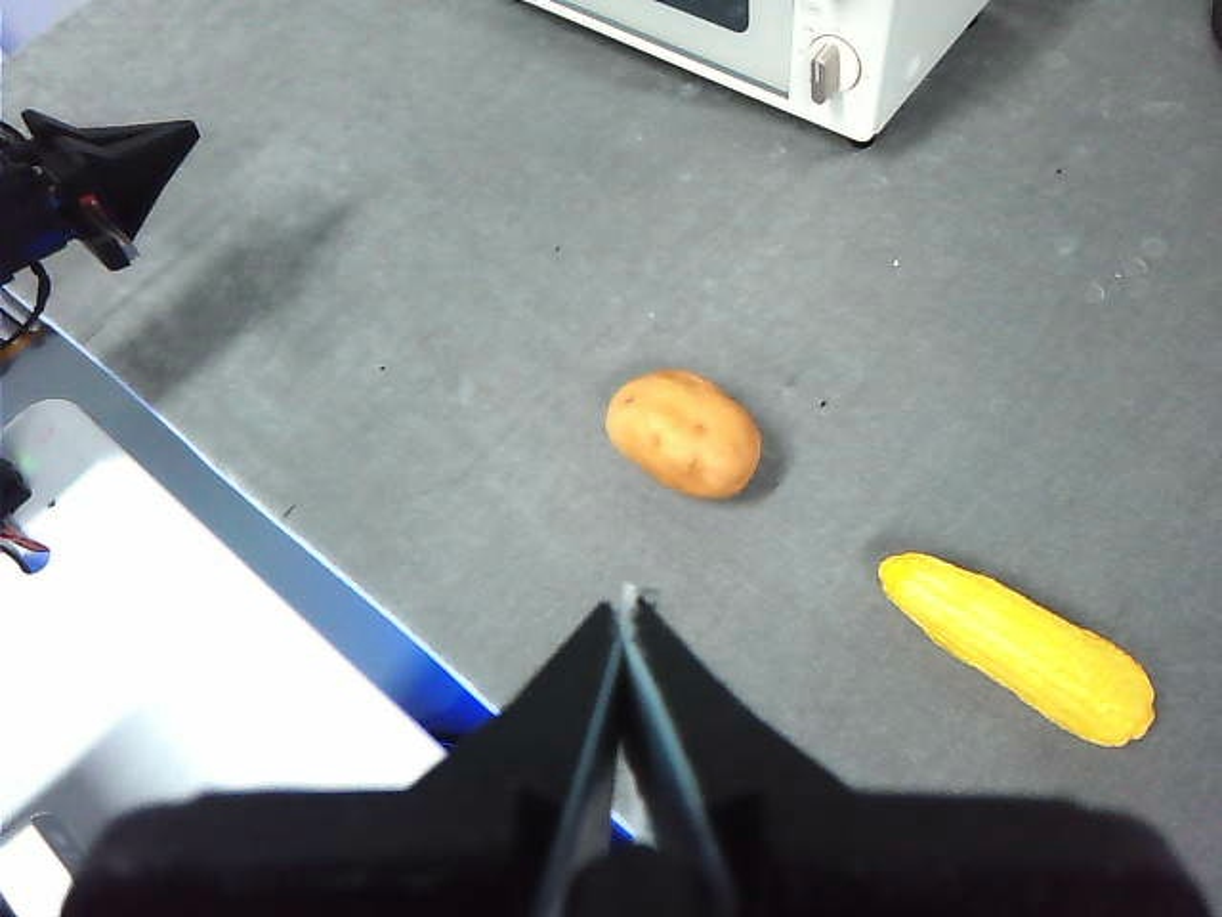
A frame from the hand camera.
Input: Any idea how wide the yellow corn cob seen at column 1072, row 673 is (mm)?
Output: 41 mm
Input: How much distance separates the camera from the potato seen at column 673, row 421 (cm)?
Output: 46 cm
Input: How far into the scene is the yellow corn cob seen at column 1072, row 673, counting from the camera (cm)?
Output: 39 cm
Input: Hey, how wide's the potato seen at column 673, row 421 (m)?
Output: 0.06 m
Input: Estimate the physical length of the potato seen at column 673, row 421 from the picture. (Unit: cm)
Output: 9 cm
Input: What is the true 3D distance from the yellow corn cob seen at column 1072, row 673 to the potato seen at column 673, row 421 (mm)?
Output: 223 mm
